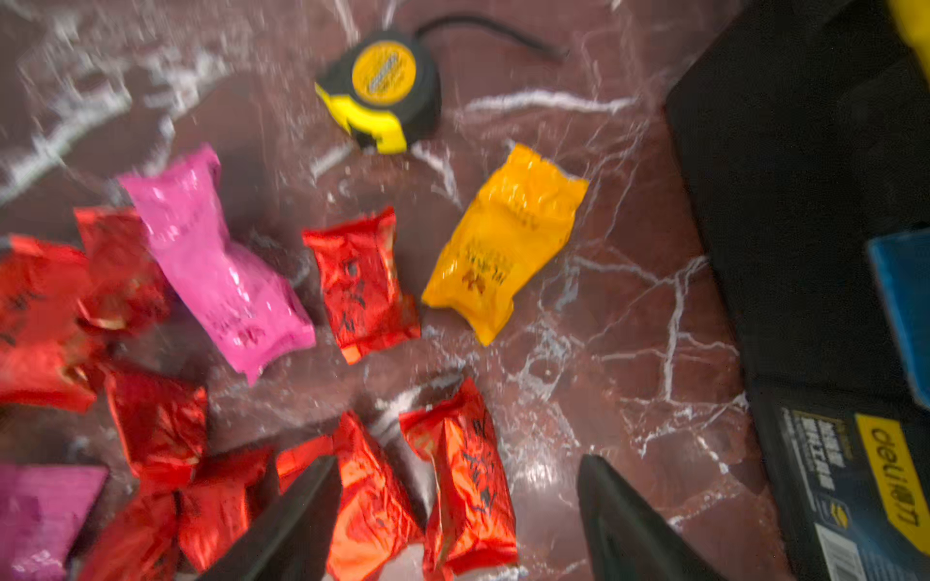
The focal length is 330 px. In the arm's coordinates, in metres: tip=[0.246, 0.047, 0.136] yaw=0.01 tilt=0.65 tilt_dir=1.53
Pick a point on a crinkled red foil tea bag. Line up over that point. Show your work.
Crinkled red foil tea bag: pixel (369, 309)
Where the gripper would land: (452, 417)
Error right in the image: about -0.049 m
Error up in the image: about 0.055 m
Image right, in the arm's axes = (cos(yaw), sin(yaw)) = (cos(0.01), sin(0.01)) = (1.000, 0.010)
Image up, in the arm's axes = (-sin(yaw), cos(yaw)) = (-0.010, 1.000)
Move = error right * image right + error up * image up = -0.049 * (1.000, 0.010) + 0.055 * (-0.010, 1.000) = (-0.050, 0.055) m
New position = tip + move = (0.246, 0.047) + (-0.050, 0.055) = (0.196, 0.102) m
Length of the move = sqrt((-0.050)^2 + 0.055^2) = 0.074 m
Lined up before the move (within 0.02 m)? 0.074 >= 0.02, so no
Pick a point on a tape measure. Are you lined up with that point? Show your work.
Tape measure: pixel (379, 91)
Where the gripper would land: (452, 417)
Error right in the image: about -0.047 m
Error up in the image: about 0.182 m
Image right, in the arm's axes = (cos(yaw), sin(yaw)) = (cos(0.01), sin(0.01)) = (1.000, 0.010)
Image up, in the arm's axes = (-sin(yaw), cos(yaw)) = (-0.010, 1.000)
Move = error right * image right + error up * image up = -0.047 * (1.000, 0.010) + 0.182 * (-0.010, 1.000) = (-0.049, 0.182) m
New position = tip + move = (0.246, 0.047) + (-0.049, 0.182) = (0.197, 0.229) m
Length of the move = sqrt((-0.049)^2 + 0.182^2) = 0.188 m
Lined up (within 0.02 m)? 0.188 >= 0.02, so no
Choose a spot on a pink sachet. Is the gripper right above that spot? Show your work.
Pink sachet: pixel (240, 299)
Where the gripper would land: (452, 417)
Error right in the image: about -0.120 m
Error up in the image: about 0.059 m
Image right, in the arm's axes = (cos(yaw), sin(yaw)) = (cos(0.01), sin(0.01)) = (1.000, 0.010)
Image up, in the arm's axes = (-sin(yaw), cos(yaw)) = (-0.010, 1.000)
Move = error right * image right + error up * image up = -0.120 * (1.000, 0.010) + 0.059 * (-0.010, 1.000) = (-0.121, 0.058) m
New position = tip + move = (0.246, 0.047) + (-0.121, 0.058) = (0.125, 0.105) m
Length of the move = sqrt((-0.121)^2 + 0.058^2) = 0.134 m
Lined up (within 0.02 m)? 0.134 >= 0.02, so no
